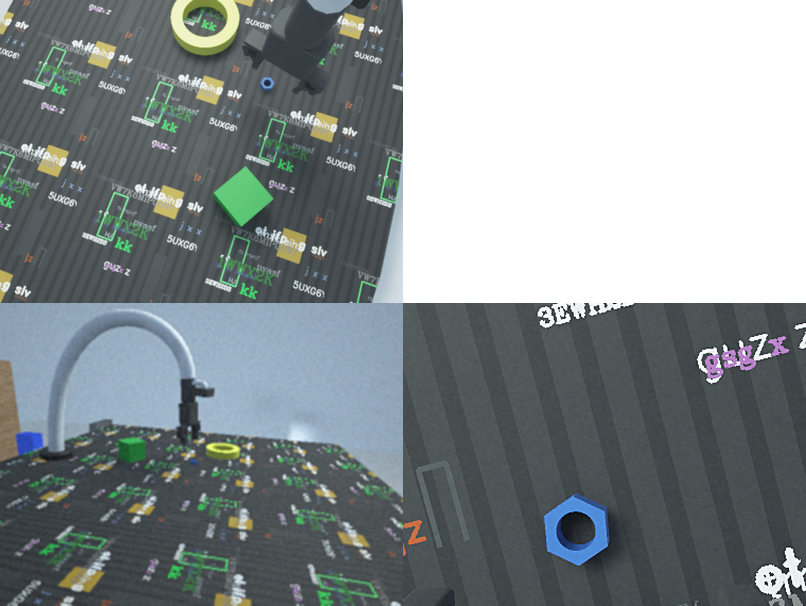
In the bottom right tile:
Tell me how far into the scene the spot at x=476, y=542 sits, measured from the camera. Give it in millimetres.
207 millimetres

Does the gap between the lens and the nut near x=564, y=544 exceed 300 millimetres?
No

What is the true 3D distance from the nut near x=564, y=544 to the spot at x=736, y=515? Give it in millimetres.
57 millimetres

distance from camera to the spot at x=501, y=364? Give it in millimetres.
203 millimetres

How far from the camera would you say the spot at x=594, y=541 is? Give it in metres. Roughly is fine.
0.19 metres

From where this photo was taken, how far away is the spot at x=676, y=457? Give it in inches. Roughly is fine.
8 inches

